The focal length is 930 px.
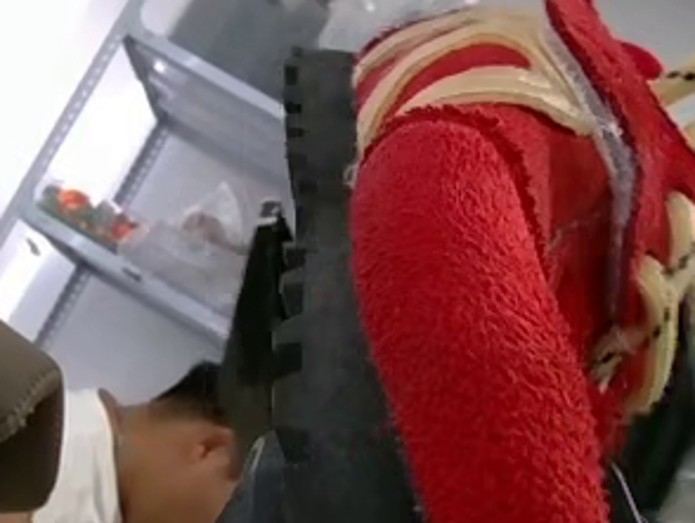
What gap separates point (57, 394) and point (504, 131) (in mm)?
133

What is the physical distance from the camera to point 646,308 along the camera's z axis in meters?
0.096

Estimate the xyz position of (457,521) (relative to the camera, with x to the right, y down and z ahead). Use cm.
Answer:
(0.7, 1.7, 6.0)

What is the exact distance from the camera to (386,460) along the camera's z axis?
67 millimetres

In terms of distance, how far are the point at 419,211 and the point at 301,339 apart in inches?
0.61

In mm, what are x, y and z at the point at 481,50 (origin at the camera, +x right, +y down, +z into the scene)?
(14, -22, 101)

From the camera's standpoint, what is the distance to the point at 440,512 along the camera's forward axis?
0.199 ft

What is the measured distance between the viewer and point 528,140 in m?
0.087

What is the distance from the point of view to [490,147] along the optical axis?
8.0 cm

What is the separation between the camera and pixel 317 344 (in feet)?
0.258

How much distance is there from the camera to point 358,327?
79mm

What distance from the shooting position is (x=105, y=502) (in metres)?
1.003

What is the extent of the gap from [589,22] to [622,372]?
0.038m

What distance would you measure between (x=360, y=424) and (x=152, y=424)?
101.8 centimetres

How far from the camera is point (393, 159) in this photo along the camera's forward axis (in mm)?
78

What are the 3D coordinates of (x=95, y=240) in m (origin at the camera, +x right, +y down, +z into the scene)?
(-0.417, -0.033, 1.550)

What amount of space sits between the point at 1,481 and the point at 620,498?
15.2 cm
